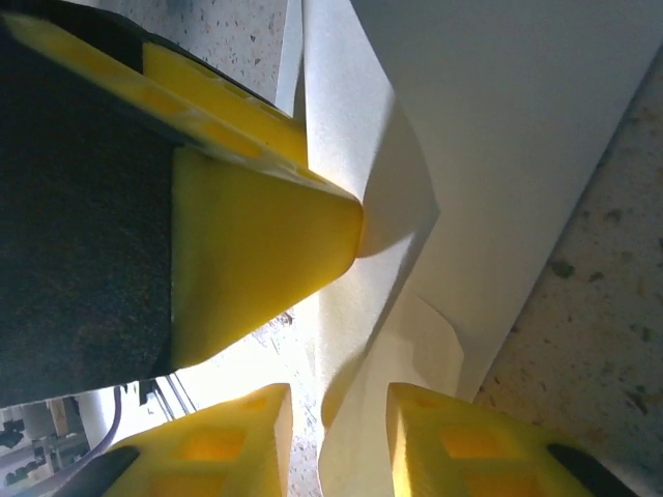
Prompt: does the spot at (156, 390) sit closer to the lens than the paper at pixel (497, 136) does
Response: No

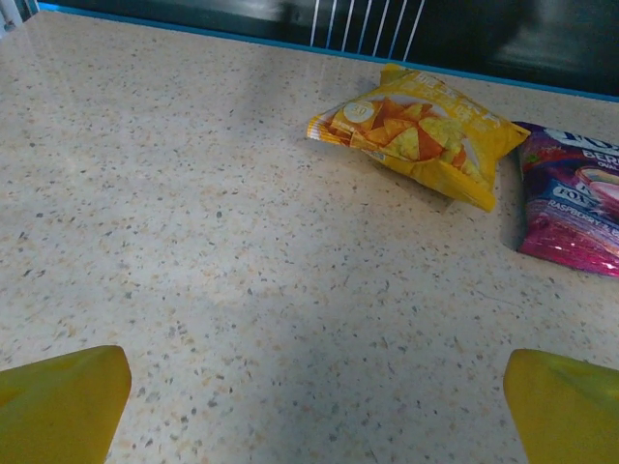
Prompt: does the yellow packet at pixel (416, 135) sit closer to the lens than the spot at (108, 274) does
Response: No

